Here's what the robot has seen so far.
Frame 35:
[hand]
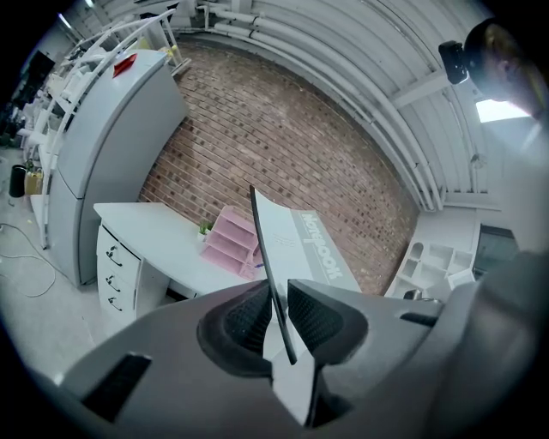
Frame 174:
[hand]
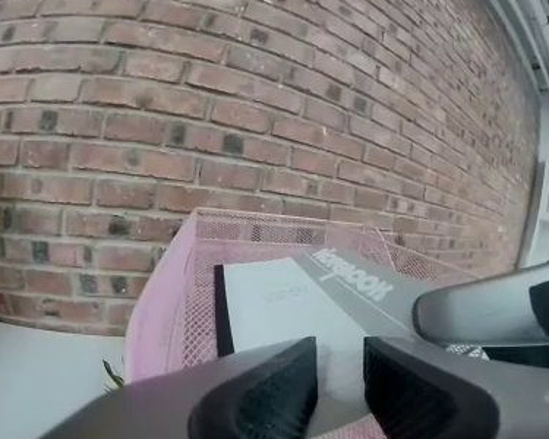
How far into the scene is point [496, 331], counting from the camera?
Around 51 millimeters.
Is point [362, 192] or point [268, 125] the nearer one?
Point [268, 125].
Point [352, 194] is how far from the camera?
Around 521 millimeters.
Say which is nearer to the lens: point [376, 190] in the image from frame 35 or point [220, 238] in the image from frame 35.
Point [220, 238] in the image from frame 35.
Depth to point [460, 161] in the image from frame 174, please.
Around 651 millimeters.
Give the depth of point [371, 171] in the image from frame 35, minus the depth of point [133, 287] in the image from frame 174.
800 millimeters.
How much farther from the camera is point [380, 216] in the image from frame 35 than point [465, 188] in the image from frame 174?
611 millimeters.
